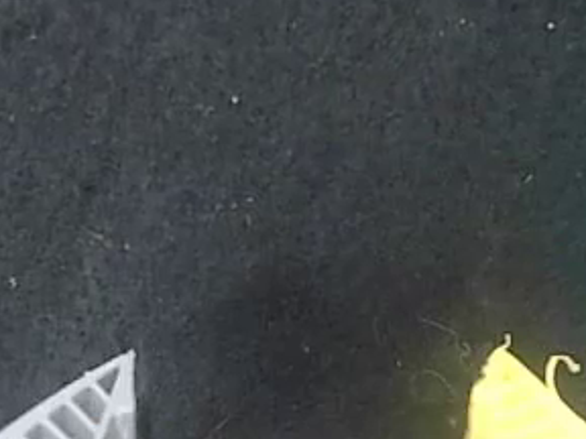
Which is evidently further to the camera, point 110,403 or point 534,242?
point 534,242

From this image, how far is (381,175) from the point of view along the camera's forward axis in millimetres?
151

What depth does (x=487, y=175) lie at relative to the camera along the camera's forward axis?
0.15 m

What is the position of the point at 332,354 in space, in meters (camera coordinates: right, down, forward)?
(0.007, 0.022, 0.153)

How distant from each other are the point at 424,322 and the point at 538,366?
0.02 m

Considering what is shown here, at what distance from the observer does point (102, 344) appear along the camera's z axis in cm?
14.9

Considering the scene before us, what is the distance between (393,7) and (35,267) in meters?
0.07

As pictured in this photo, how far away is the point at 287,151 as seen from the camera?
149mm

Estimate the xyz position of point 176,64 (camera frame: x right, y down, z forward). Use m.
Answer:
(-0.019, -0.025, 0.146)

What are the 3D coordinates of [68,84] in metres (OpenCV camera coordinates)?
(-0.035, -0.021, 0.145)

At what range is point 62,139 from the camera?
14.6 cm

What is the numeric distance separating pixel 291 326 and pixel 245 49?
4.5 centimetres

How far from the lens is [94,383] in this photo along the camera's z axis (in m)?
0.12

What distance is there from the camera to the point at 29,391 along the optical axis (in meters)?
0.15

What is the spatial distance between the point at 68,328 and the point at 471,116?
74 mm

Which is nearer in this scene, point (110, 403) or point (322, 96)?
point (110, 403)

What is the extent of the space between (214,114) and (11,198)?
0.04m

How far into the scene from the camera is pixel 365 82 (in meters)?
0.15

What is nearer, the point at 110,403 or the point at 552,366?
the point at 110,403

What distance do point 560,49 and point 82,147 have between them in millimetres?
78

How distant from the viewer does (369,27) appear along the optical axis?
0.489 ft
